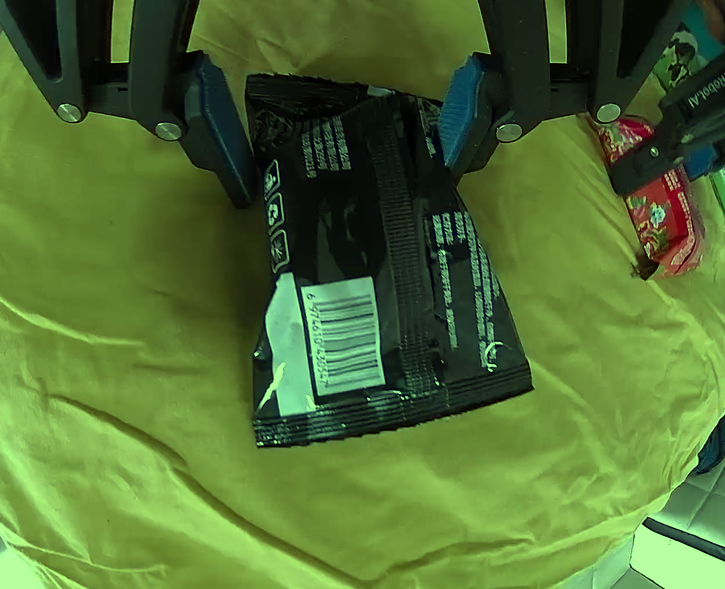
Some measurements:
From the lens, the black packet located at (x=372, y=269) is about 8.3 cm away.
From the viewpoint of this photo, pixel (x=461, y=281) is 8.7 cm away.
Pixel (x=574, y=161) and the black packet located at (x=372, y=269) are 12.4 cm apart.
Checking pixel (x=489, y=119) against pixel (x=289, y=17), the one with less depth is pixel (x=489, y=119).
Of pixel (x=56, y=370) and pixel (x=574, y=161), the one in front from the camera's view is pixel (x=56, y=370).
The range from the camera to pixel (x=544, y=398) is 11.0 cm.
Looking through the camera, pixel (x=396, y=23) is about 12.5 cm away.
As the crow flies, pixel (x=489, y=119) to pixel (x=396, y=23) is 10.1 cm.
